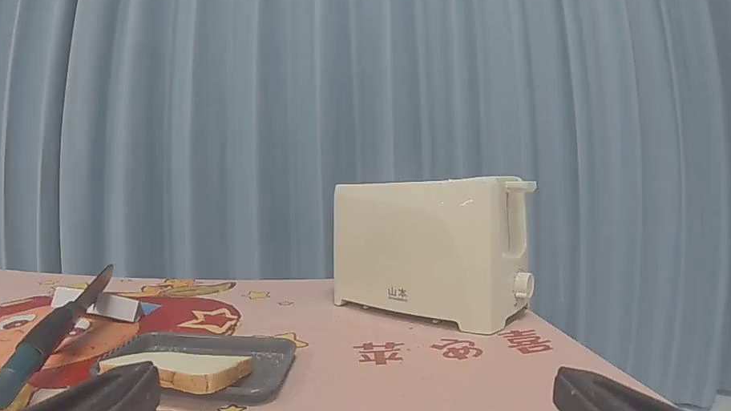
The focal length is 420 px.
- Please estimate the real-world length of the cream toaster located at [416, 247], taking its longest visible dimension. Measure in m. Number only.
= 0.231
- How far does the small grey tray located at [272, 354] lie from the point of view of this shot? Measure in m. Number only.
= 0.354
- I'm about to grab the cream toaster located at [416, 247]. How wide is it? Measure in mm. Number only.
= 148
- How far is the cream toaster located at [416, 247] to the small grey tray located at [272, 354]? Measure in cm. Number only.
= 18.8
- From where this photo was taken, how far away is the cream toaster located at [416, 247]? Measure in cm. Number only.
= 44.6
